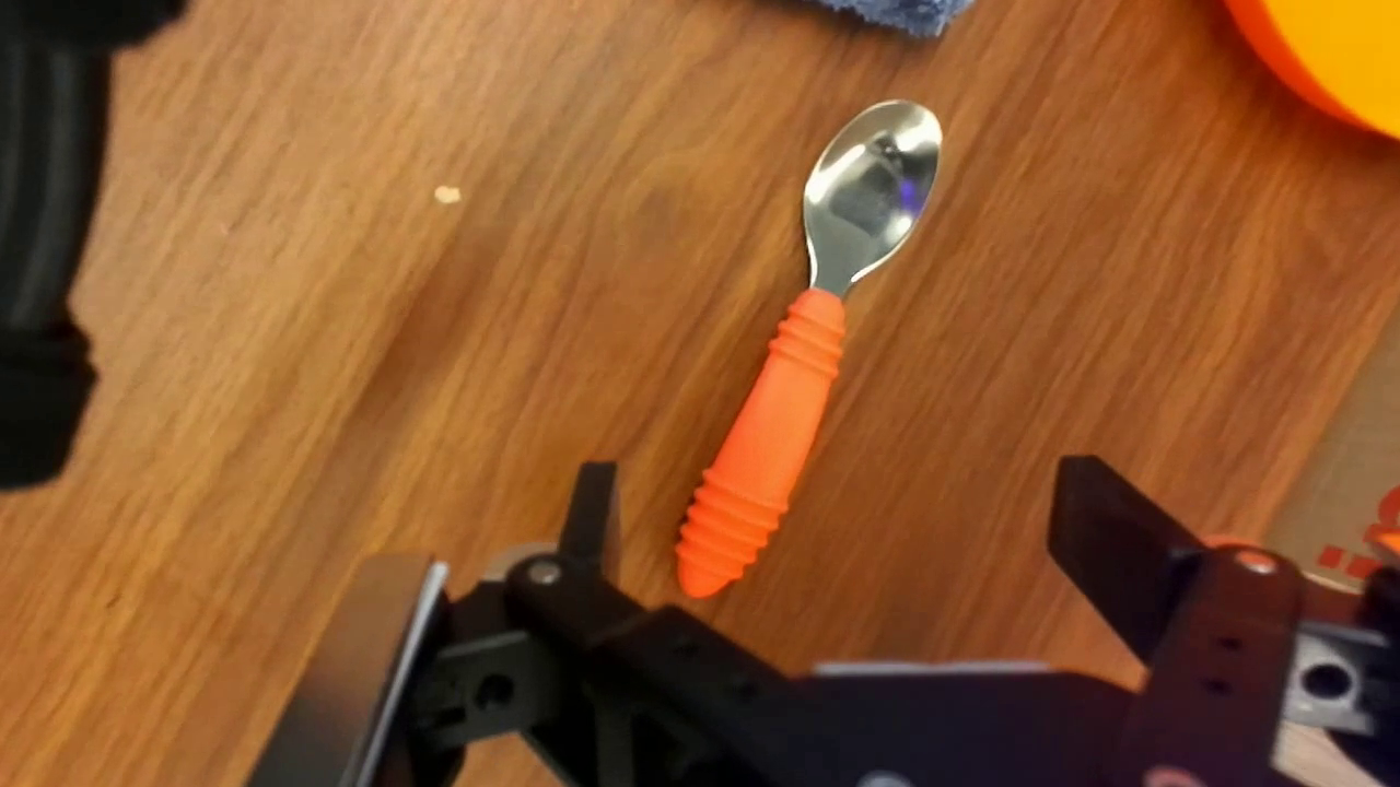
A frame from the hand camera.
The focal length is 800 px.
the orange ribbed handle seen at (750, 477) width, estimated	0.8 in
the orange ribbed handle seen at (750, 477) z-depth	7.9 in
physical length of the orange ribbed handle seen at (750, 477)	3.3 in
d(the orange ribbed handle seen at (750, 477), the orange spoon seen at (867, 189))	3.1 in
